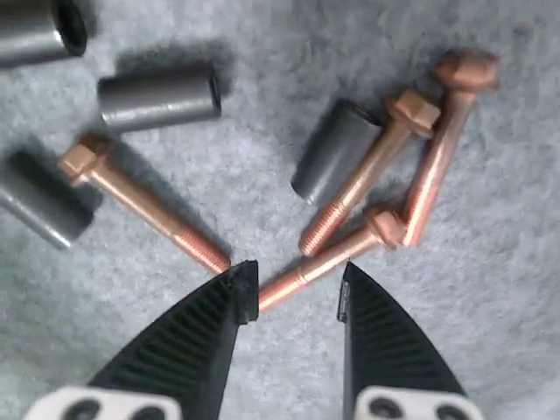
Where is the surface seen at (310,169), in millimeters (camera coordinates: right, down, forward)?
(7, -14, 136)

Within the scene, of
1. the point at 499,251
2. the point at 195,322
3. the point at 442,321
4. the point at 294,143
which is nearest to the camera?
the point at 195,322

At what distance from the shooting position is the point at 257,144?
144mm

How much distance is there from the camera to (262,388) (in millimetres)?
221

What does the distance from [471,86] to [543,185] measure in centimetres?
6.6

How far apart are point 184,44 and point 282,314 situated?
4.97 inches

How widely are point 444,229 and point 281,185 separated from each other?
0.240 ft

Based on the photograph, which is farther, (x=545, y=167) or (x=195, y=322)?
(x=545, y=167)

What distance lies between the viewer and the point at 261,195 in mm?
156

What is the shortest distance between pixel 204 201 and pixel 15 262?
0.087 metres

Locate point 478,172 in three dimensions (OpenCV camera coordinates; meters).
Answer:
(0.074, -0.015, 0.155)

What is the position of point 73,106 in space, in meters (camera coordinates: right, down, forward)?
(-0.072, -0.035, 0.134)

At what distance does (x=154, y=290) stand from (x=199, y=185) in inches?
2.36

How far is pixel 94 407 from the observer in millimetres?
72

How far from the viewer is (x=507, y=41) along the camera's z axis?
0.424 ft

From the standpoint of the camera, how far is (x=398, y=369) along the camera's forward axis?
0.084 metres

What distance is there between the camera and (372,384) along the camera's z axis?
0.081m

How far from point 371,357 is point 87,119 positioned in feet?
0.389

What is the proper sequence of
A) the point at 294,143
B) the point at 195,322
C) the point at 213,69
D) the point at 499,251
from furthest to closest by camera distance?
the point at 499,251 → the point at 294,143 → the point at 213,69 → the point at 195,322

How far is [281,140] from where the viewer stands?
0.143 meters

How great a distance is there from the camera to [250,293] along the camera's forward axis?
0.386 ft

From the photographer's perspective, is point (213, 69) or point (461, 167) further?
point (461, 167)
